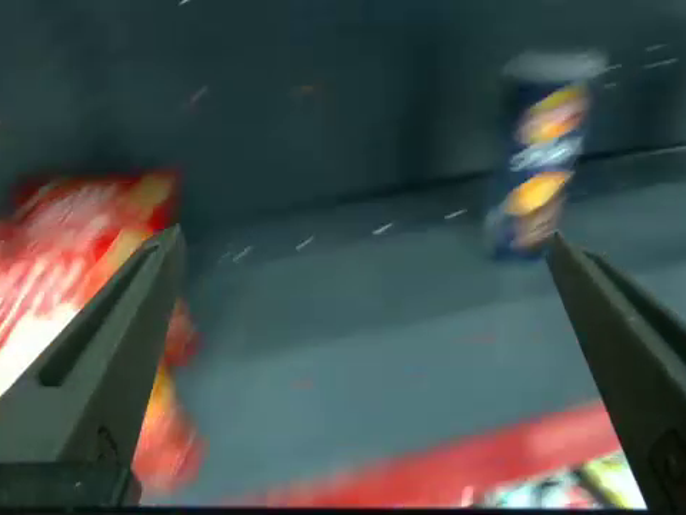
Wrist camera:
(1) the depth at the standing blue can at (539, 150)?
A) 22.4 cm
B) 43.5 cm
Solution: B
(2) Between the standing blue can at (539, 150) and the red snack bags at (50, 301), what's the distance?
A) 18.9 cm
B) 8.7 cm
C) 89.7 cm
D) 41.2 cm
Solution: D
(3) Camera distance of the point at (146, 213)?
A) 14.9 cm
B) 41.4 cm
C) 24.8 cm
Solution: B
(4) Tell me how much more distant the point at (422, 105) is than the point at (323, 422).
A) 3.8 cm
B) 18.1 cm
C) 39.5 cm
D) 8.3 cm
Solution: B
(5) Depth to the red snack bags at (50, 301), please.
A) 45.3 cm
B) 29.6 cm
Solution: B
